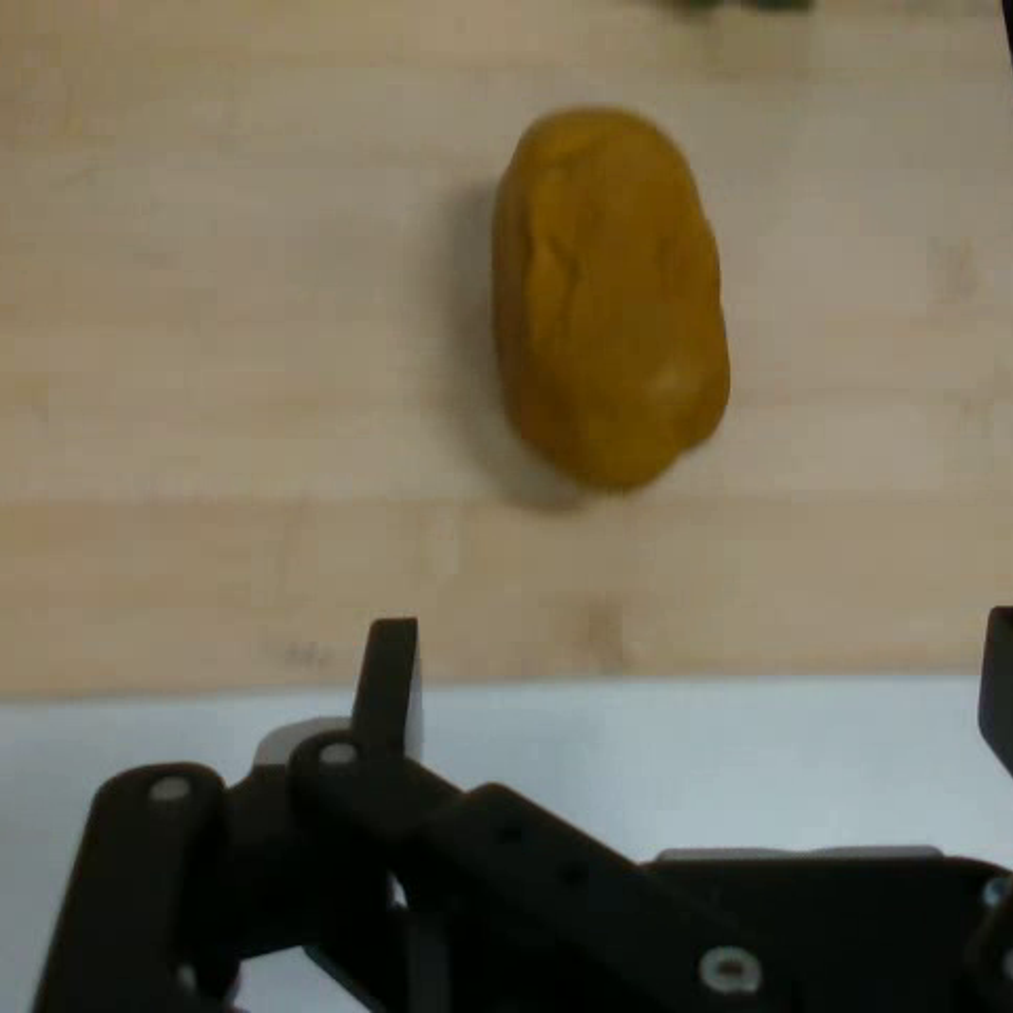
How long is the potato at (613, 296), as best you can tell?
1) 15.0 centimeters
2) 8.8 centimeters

2)

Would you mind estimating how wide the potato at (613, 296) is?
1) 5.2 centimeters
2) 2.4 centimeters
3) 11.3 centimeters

1)

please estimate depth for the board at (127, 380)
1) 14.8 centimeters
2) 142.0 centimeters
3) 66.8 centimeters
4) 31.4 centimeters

4)

